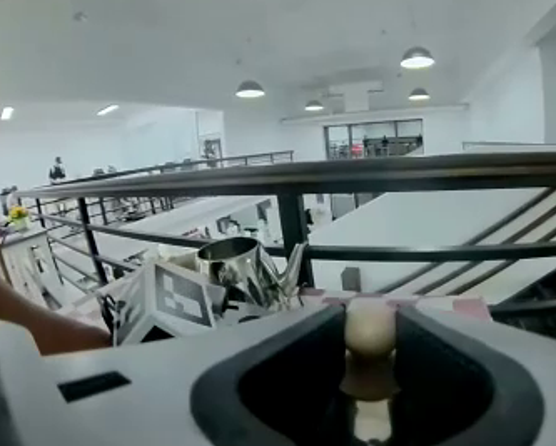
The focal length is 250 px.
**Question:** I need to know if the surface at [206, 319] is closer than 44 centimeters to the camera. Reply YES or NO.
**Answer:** YES.

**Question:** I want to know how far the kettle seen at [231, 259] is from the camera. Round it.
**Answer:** Around 39 centimeters.

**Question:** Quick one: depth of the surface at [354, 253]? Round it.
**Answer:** Around 62 centimeters.

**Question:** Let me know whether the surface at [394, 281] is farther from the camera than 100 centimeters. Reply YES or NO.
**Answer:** YES.

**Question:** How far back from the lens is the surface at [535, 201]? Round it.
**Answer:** Around 127 centimeters.

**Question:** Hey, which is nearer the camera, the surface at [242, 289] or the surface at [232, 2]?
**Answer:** The surface at [242, 289].

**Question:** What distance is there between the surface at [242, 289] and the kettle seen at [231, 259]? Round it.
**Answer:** Around 5 centimeters.

